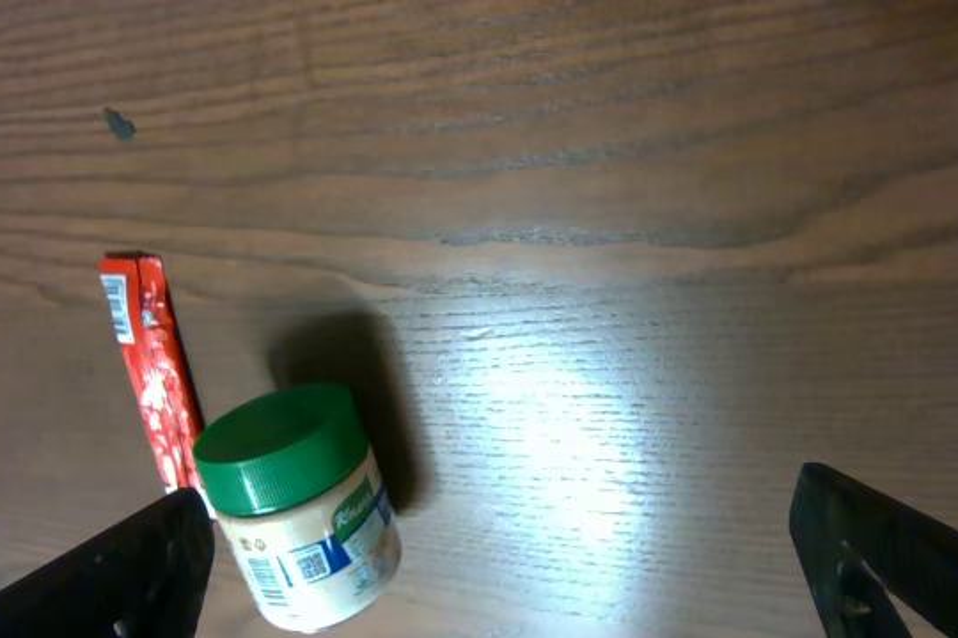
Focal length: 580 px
How far forward until the jaws are level with the green lid @ (284, 445)?
A) 10.0cm B) 16.3cm
Answer:
A) 10.0cm
hmm, the green lid @ (284, 445)... left of my hand or right?
A) left B) right
Answer:
A) left
the slim red stick pack @ (133, 282) less than 60cm from the end effector fingertips
A) Yes B) No
Answer:
A) Yes
